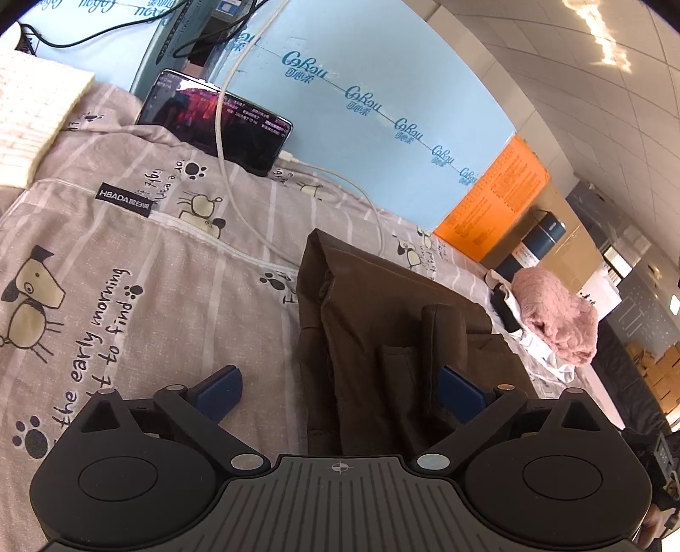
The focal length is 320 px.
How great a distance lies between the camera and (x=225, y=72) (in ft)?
0.814

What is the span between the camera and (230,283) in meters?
0.190

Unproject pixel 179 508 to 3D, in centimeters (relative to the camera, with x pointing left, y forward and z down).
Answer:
(3.1, 4.4, 4.1)

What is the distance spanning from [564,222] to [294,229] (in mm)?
734

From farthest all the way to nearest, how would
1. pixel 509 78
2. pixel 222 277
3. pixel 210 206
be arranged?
1. pixel 509 78
2. pixel 210 206
3. pixel 222 277

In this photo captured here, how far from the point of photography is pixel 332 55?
27.4cm

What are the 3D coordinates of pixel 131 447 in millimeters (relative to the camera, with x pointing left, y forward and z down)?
(50, 56, 37)

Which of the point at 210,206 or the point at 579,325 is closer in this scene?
the point at 210,206

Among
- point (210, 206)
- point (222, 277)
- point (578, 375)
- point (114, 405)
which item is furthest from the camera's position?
point (578, 375)

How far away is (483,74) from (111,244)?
4874mm

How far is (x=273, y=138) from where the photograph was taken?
1.006 ft

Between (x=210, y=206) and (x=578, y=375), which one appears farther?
(x=578, y=375)

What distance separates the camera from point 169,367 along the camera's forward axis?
0.422ft

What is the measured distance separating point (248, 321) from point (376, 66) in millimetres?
319

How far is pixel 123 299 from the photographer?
0.136 meters

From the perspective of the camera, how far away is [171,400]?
82 millimetres

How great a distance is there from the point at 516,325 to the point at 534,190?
13.68 inches

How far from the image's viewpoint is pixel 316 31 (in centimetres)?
24.6

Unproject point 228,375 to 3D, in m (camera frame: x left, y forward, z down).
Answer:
(0.047, 0.123, 0.035)

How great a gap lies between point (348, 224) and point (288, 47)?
0.689 feet

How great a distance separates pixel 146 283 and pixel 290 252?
127 millimetres

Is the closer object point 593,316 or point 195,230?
point 195,230

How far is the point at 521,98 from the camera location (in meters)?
3.630
